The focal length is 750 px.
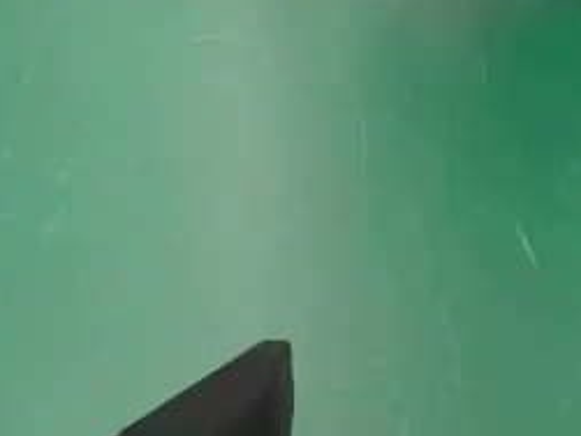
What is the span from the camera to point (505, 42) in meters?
0.255

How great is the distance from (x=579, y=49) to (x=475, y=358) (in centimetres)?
12.0

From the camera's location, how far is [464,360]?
202 millimetres

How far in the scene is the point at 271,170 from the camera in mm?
234

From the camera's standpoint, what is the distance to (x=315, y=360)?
20.4 cm

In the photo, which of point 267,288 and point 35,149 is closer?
point 267,288

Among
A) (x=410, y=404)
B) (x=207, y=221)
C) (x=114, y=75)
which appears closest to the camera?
(x=410, y=404)

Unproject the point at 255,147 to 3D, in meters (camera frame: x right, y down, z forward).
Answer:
(-0.010, -0.022, 0.238)

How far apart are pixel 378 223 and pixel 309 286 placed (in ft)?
0.094

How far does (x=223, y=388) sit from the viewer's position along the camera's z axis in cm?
8.8

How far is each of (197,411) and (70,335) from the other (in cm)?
13.9

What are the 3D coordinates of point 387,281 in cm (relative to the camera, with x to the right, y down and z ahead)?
(2.8, 1.8, 21.4)

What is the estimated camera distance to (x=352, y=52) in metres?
0.255

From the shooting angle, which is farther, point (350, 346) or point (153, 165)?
point (153, 165)

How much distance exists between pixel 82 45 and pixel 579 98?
0.544 feet

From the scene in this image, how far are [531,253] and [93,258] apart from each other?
127 mm

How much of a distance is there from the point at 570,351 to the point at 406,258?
2.11 inches

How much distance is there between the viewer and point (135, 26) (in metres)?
0.263

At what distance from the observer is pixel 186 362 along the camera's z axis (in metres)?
0.206

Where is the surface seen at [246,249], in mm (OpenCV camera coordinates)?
(-12, 9, 221)

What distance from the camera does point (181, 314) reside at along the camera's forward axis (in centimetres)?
21.3

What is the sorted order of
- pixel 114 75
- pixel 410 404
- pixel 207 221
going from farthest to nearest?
pixel 114 75 > pixel 207 221 > pixel 410 404

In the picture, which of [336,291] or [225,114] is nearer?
[336,291]
